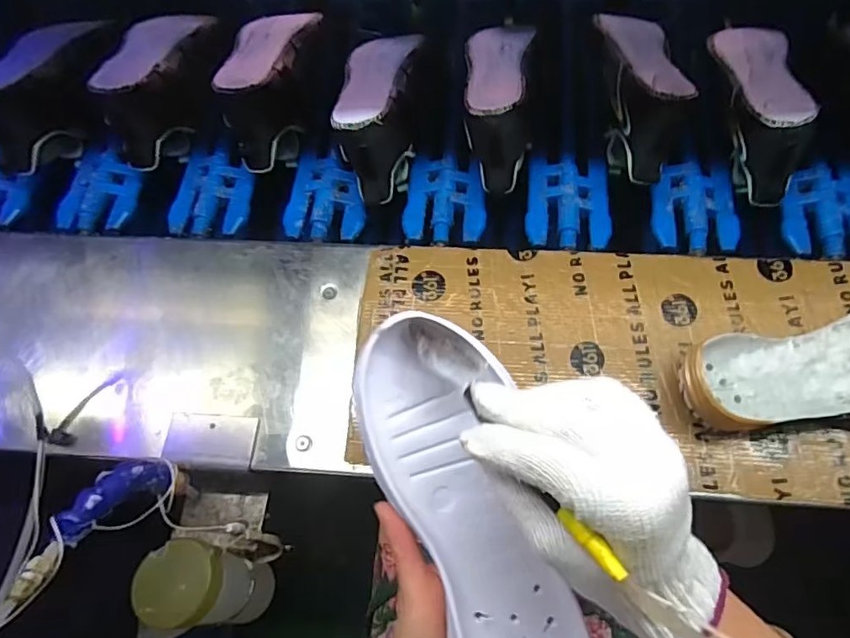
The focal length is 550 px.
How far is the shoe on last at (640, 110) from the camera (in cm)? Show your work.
Edge pixels: (629, 16), (646, 186)
Physical size: about 18.9 cm
Size in the image = sqrt((646 - 629)^2 + (186 - 16)^2) = 171 px
Distance from the camera = focal length * physical size / size in the image = 550 * 18.9 / 171 = 60.8 cm
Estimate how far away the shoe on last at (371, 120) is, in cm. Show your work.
Edge pixels: (385, 37), (367, 206)
Physical size: about 18.9 cm
Size in the image = sqrt((385 - 367)^2 + (206 - 37)^2) = 170 px
Distance from the camera = focal length * physical size / size in the image = 550 * 18.9 / 170 = 61.1 cm
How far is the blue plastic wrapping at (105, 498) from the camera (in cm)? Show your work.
Edge pixels: (53, 526), (171, 465)
Physical size: about 10.4 cm
Size in the image = sqrt((171 - 53)^2 + (526 - 465)^2) = 133 px
Distance from the camera = focal length * physical size / size in the image = 550 * 10.4 / 133 = 43.0 cm
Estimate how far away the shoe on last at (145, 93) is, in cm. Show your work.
Edge pixels: (153, 17), (153, 170)
Physical size: about 18.1 cm
Size in the image = 170 - 17 = 153 px
Distance from the camera = focal length * physical size / size in the image = 550 * 18.1 / 153 = 65.1 cm
